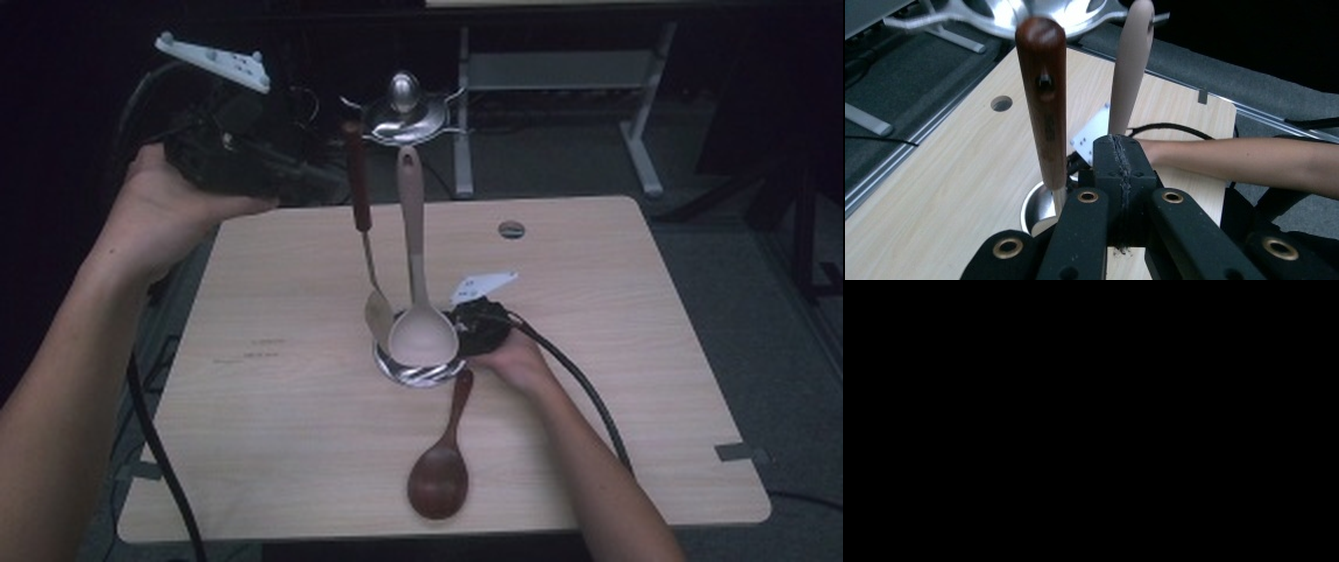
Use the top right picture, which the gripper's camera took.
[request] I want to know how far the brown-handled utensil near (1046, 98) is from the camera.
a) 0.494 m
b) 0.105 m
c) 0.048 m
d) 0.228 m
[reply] b
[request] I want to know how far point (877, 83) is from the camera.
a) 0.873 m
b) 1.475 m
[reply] b
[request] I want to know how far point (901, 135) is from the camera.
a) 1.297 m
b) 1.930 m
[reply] a
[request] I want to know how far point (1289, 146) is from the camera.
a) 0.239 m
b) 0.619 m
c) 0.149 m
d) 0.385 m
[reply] d
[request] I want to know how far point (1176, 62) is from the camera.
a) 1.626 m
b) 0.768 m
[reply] a
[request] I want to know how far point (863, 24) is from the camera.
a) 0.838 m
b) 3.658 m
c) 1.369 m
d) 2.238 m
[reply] c
